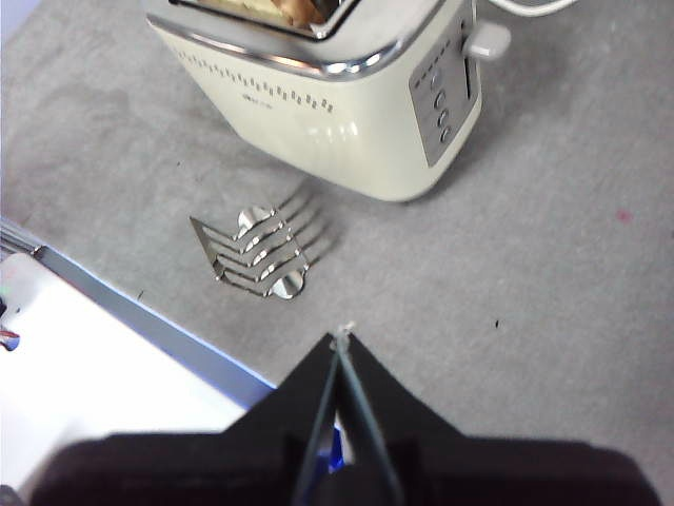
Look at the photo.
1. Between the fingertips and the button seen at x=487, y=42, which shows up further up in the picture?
the button seen at x=487, y=42
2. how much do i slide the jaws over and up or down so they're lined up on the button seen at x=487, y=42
95mm right, 87mm up
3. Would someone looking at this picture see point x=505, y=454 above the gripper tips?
no
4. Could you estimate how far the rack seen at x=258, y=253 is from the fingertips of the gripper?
approx. 344mm
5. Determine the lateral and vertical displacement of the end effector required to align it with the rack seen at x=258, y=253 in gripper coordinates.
84mm left, 98mm down
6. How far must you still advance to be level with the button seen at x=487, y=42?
approx. 232mm
